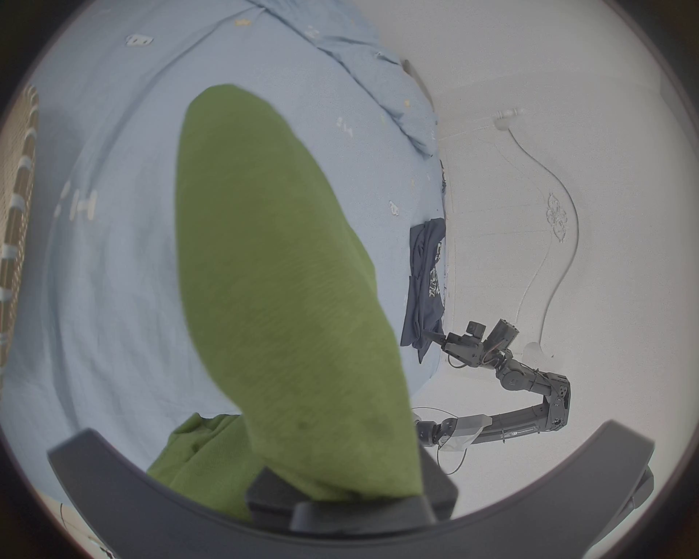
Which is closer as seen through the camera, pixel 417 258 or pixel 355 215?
pixel 355 215

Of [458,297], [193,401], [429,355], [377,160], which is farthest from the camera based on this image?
[458,297]

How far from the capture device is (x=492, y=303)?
71.9 cm

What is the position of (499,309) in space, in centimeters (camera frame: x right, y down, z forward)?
(66.6, 13.2, 69.5)

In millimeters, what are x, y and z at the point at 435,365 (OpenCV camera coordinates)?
(381, 380, 748)

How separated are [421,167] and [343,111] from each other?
0.466 m

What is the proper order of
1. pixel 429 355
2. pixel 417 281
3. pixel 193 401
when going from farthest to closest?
pixel 429 355 > pixel 417 281 > pixel 193 401

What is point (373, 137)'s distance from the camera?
408 mm

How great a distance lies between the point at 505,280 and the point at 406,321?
57.6cm

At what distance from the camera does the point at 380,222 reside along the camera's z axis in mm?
416

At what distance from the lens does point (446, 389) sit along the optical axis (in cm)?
77.4

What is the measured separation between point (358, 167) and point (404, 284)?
12.47 inches

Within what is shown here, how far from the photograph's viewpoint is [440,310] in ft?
2.305

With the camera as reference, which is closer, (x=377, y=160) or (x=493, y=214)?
(x=377, y=160)

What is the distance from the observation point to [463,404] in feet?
2.323

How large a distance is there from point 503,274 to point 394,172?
0.666 m

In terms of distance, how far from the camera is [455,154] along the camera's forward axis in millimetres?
884

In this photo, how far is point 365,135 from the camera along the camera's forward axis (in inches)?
14.99

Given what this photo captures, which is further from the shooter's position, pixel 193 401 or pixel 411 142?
pixel 411 142

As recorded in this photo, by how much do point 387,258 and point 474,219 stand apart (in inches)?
27.29

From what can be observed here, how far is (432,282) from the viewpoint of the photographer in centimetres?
68.5

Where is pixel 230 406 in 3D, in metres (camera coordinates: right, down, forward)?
(-0.140, 0.149, 0.173)

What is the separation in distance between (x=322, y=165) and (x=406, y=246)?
0.328 m
